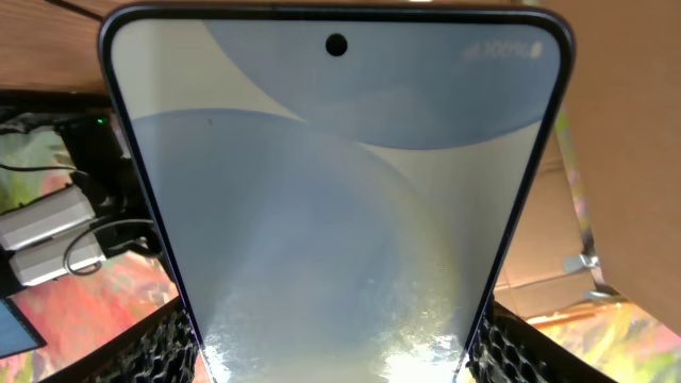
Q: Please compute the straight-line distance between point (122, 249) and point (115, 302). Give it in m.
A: Approx. 0.906 m.
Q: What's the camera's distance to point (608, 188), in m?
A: Approx. 0.782 m.
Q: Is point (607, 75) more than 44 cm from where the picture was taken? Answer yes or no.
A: Yes.
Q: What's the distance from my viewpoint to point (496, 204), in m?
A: Approx. 0.068 m.
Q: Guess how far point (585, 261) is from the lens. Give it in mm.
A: Approx. 1005 mm.
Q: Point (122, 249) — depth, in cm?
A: Approx. 47.9 cm.
